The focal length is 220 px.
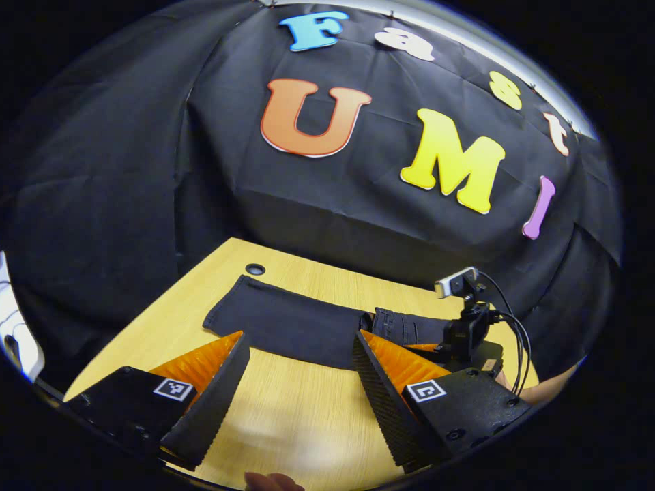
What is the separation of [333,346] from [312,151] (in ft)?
1.781

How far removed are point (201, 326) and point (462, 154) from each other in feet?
2.692

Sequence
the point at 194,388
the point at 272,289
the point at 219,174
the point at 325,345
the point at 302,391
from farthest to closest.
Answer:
the point at 219,174 → the point at 272,289 → the point at 325,345 → the point at 302,391 → the point at 194,388

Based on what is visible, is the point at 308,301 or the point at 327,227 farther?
the point at 327,227

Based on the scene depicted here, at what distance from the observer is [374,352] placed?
112mm

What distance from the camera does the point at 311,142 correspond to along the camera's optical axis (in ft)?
1.776

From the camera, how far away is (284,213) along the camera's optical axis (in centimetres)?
62.1

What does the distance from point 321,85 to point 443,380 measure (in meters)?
0.718

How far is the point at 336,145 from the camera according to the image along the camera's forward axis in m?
0.540

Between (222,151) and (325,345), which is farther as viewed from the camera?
(222,151)

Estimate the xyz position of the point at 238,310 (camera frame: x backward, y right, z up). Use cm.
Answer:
(-37.4, -16.8, -14.2)

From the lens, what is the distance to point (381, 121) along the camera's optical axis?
508 millimetres

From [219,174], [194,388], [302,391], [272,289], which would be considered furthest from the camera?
[219,174]

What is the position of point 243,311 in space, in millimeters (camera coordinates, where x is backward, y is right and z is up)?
(-377, -159, -143)

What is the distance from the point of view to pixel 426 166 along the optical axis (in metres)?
0.548

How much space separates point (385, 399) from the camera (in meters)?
0.074

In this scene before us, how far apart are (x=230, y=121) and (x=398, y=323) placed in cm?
78.6

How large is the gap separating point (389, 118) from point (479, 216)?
0.443 m

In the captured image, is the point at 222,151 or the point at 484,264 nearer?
the point at 222,151

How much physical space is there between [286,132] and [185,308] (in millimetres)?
560

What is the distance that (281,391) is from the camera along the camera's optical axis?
0.247 meters

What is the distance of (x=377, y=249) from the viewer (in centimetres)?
65.4

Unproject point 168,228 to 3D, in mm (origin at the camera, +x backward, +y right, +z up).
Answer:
(-626, -560, 71)
